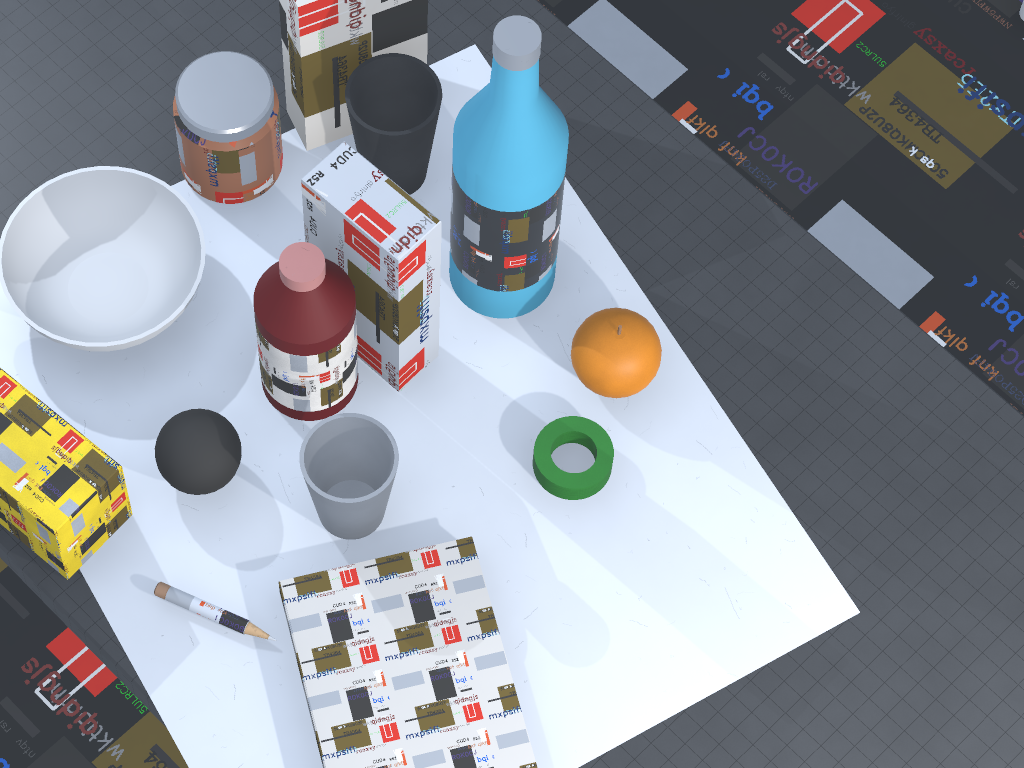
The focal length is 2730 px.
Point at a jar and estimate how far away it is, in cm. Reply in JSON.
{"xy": [228, 127], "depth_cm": 188.8}
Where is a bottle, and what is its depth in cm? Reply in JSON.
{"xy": [306, 334], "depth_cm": 179.1}
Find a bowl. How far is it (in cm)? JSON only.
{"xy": [102, 258], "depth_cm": 194.5}
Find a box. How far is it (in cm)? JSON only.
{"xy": [379, 260], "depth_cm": 176.5}
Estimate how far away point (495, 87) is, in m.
1.724
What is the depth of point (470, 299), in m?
1.930
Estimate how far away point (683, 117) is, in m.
3.093
